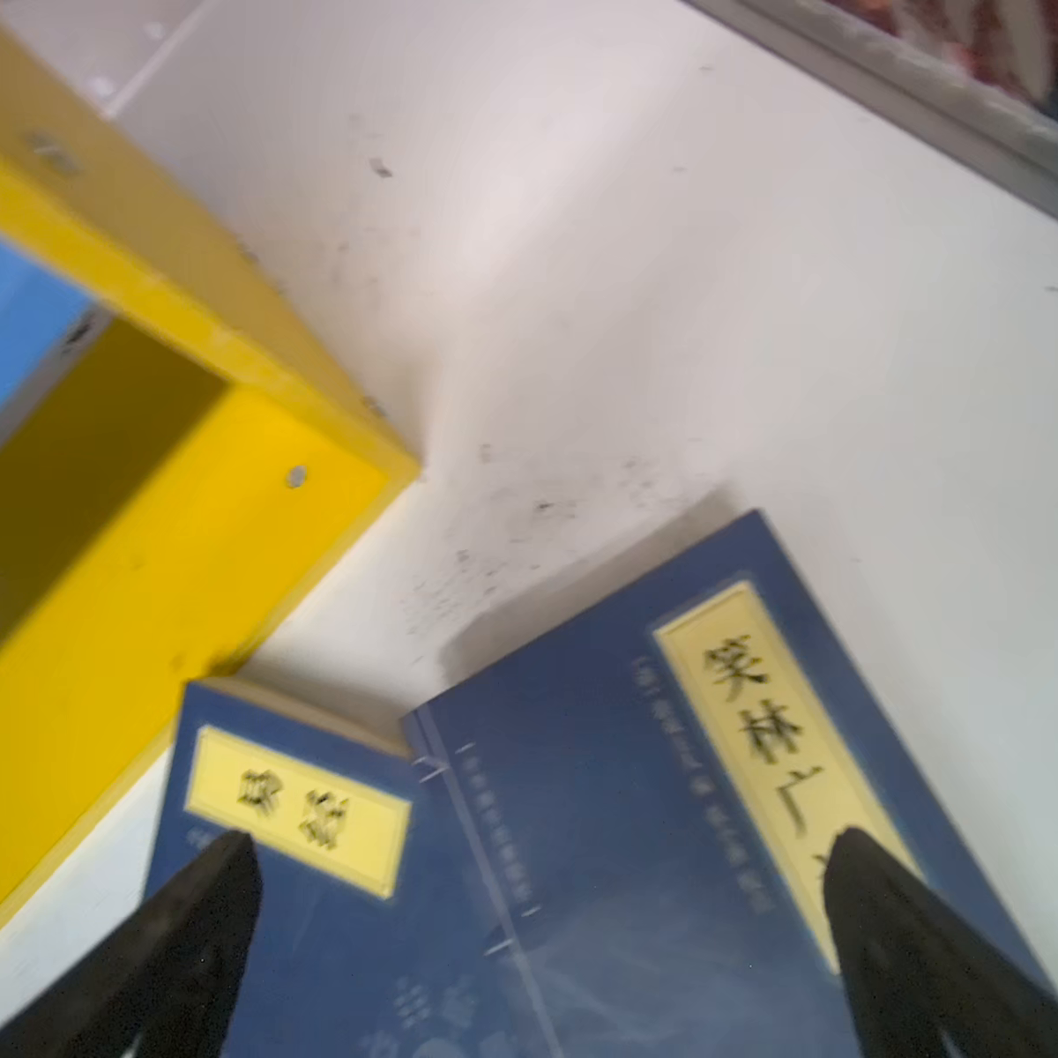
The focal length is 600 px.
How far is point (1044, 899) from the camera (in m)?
0.155
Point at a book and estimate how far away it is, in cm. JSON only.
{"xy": [661, 758], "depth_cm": 17.1}
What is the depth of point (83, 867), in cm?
25.6
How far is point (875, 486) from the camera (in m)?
0.193
